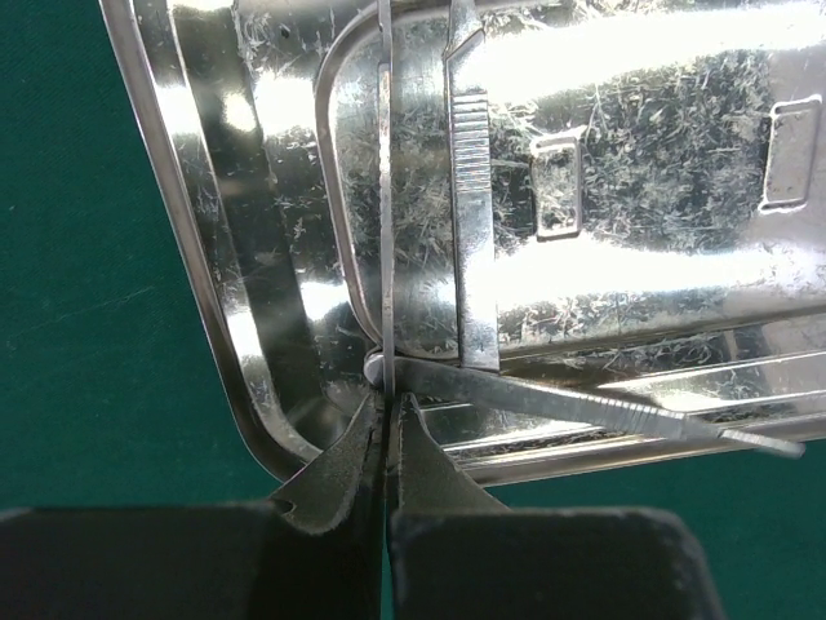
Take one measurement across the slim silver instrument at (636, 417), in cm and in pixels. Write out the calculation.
Actual size ≈ 12.6 cm
Edge pixels: (396, 373), (799, 447)
Apparent size = √((799 - 396)² + (447 - 373)²) = 410 px
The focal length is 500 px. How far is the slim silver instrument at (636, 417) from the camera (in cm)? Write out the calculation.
Depth = focal length × actual size / apparent size = 500 × 12.6 / 410 = 15.4 cm
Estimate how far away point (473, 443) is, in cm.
15.1
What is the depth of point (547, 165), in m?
0.125
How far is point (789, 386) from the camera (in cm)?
14.9
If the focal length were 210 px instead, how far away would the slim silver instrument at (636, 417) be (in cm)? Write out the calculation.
Depth = focal length × actual size / apparent size = 210 × 12.6 / 410 = 6.5 cm
